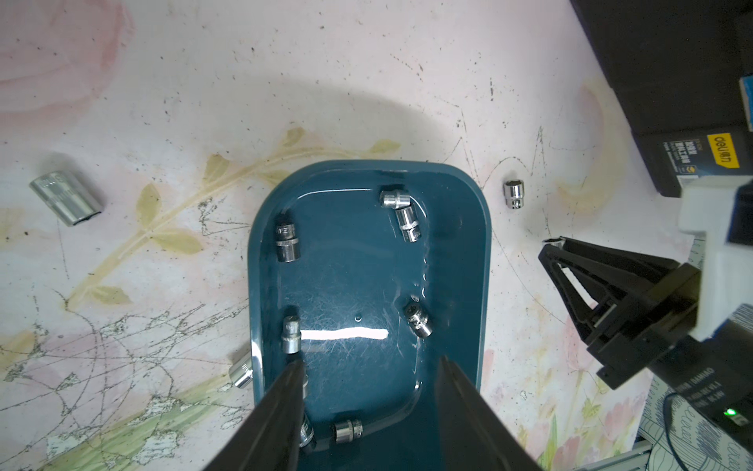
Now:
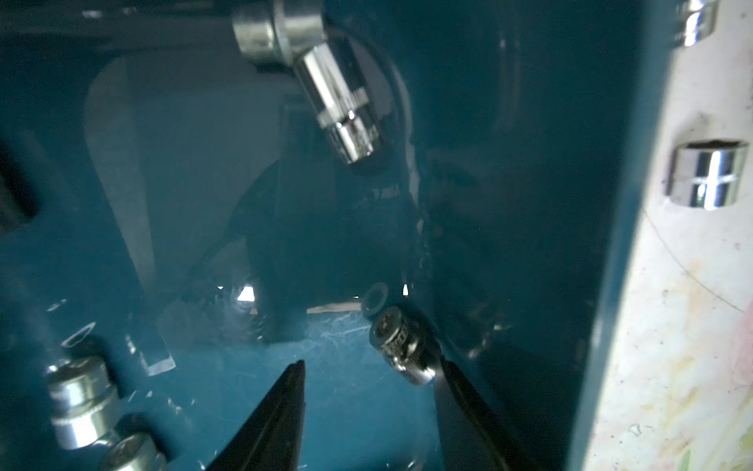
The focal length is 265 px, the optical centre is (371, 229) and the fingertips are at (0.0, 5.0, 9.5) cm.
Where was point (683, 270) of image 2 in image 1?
[533, 298]
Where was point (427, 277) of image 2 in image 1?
[431, 290]
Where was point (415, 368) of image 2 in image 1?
[424, 328]
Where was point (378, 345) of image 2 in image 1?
[410, 318]
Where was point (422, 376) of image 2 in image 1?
[426, 332]
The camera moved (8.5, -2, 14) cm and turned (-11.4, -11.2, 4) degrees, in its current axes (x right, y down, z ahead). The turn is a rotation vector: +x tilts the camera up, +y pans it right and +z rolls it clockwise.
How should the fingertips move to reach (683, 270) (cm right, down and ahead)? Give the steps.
Match in image 1: (533, 298)
Lens distortion: small
Corrected for the turn = (533, 298) rotated by (11.4, 11.2, -4) degrees = (612, 235)
Disparity in x = 612 - 683 = -71 px
Pixels from centre = 612 - 371 = 241 px
Depth = (focal length * move right - pixels from centre * move ahead) / disparity = (265 * 8.5 - 241 * 14) / (-71) = (2252.5 - 3374) / (-71) = -1121.5 / (-71) = 15.8 cm
Right of the camera ~ 18.7 cm
Down from the camera ~ 2.3 cm
From the fingertips = (right, down, depth) - fingertips = (18.7, 2.3, 15.8) - (0.0, 5.0, 9.5) = (18.7, -2.7, 6.3) cm
Between the fingers? no
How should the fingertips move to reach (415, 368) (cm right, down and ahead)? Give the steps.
Match in image 1: (424, 328)
Lens distortion: small
Corrected for the turn = (424, 328) rotated by (11.4, 11.2, -4) degrees = (482, 270)
Disparity in y = 270 - 368 = -98 px
Pixels from centre = 270 - 229 = 41 px
Depth = (focal length * move down - pixels from centre * move ahead) / disparity = (265 * (-2) - 41 * 14) / (-98) = (-530 - 574) / (-98) = -1104 / (-98) = 11.3 cm
Right of the camera ~ 1.9 cm
Down from the camera ~ 5.5 cm
From the fingertips = (right, down, depth) - fingertips = (1.9, 5.5, 11.3) - (0.0, 5.0, 9.5) = (1.9, 0.5, 1.8) cm
Between the fingers? maybe
